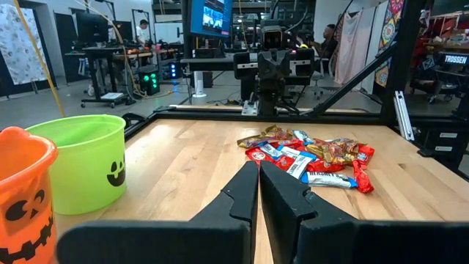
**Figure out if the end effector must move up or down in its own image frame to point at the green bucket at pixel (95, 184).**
down

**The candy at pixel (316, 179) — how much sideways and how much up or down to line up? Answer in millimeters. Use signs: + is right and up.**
130, -160

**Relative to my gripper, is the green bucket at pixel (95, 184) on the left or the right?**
left

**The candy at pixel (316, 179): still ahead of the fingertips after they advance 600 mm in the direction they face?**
No.

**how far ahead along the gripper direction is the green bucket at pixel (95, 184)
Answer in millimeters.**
201

